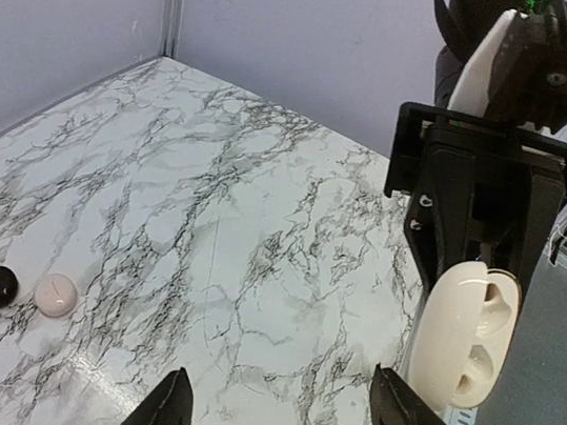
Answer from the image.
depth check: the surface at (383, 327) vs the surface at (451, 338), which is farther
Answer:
the surface at (383, 327)
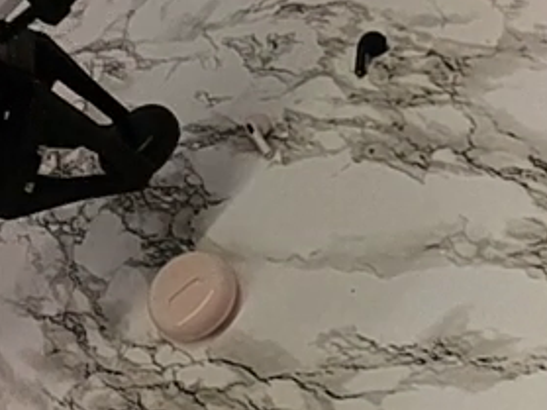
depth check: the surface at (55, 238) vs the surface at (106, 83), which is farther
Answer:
the surface at (106, 83)
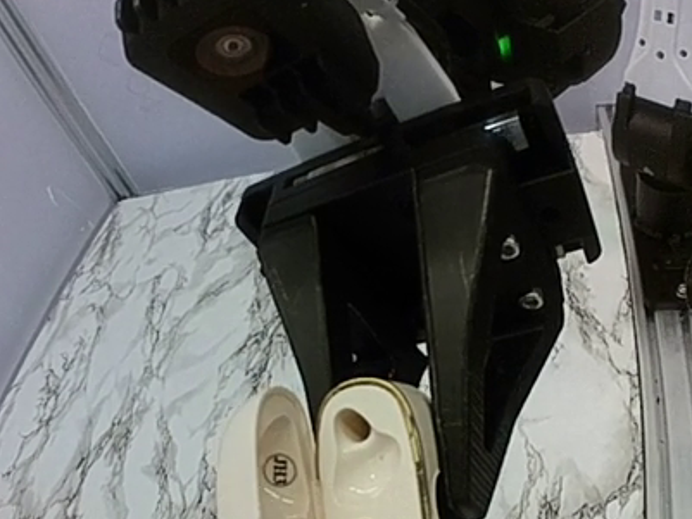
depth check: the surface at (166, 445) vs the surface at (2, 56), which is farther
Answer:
the surface at (2, 56)
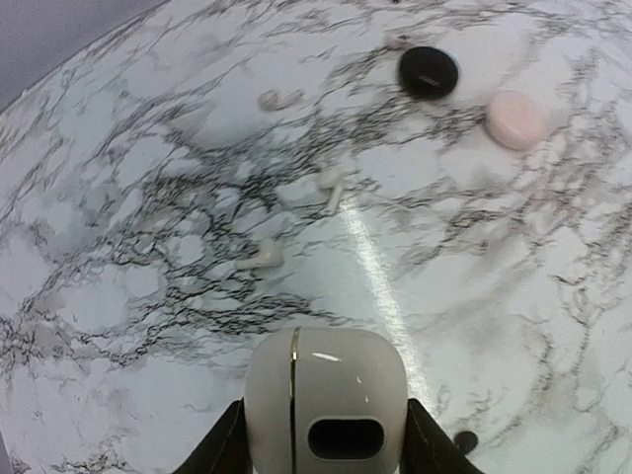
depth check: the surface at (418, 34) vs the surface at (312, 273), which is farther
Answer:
the surface at (418, 34)
